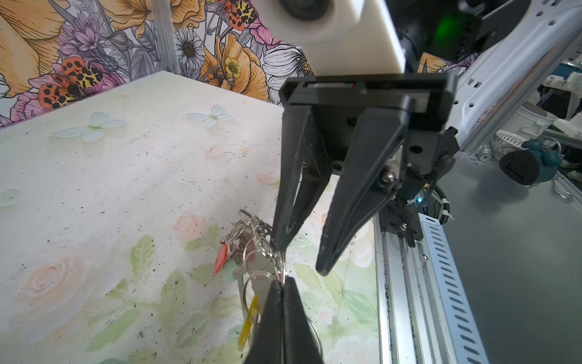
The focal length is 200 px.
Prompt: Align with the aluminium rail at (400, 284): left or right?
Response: That's right.

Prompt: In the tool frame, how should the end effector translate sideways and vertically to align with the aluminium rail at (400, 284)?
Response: You'd move 17.3 cm right and 17.9 cm down.

